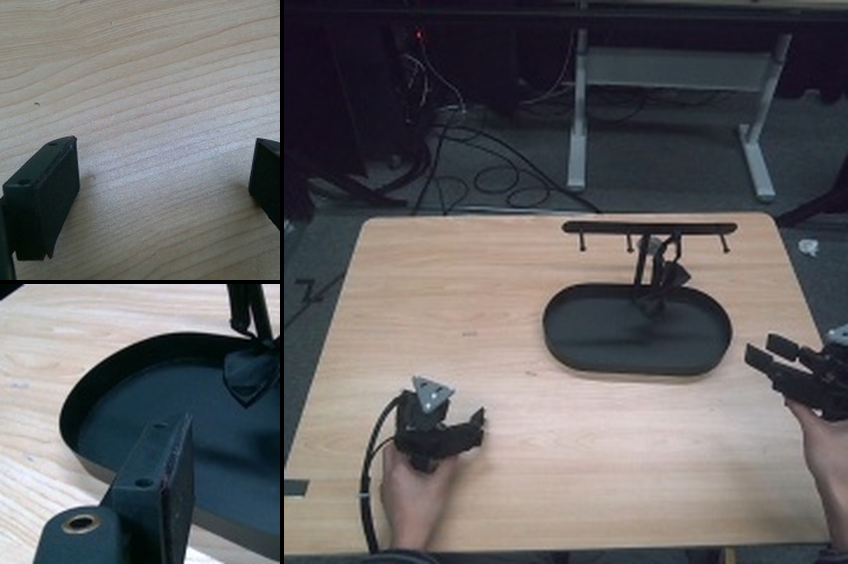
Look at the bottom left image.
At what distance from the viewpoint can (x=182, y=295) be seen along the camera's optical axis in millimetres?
532

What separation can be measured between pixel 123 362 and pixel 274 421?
16.4cm

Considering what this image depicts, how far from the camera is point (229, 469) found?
30.2 cm

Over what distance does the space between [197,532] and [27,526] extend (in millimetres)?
131

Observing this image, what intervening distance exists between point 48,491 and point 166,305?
0.885 feet

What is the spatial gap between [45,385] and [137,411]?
5.39 inches

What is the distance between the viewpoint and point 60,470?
1.230ft

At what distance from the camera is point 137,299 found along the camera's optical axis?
565 millimetres

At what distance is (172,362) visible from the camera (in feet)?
1.40

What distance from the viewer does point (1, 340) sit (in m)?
0.61

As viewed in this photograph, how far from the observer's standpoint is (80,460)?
340mm

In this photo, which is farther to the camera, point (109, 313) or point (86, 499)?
point (109, 313)

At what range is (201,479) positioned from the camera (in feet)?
1.00

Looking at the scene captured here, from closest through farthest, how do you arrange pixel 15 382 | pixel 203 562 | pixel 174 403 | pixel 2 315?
pixel 203 562 < pixel 174 403 < pixel 15 382 < pixel 2 315

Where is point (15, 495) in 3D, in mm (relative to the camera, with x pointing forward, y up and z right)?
(374, -56, -94)

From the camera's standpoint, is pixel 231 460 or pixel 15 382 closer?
pixel 231 460

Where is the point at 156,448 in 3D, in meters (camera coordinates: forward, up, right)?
(0.092, -0.005, 0.004)

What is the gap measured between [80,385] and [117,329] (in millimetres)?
142

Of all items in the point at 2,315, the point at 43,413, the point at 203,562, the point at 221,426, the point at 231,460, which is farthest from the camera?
the point at 2,315

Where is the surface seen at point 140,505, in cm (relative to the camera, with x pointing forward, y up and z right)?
(7.7, -1.4, 0.0)

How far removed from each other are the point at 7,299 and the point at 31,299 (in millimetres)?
56

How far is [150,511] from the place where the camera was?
76 mm

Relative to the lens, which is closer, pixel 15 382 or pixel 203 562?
pixel 203 562
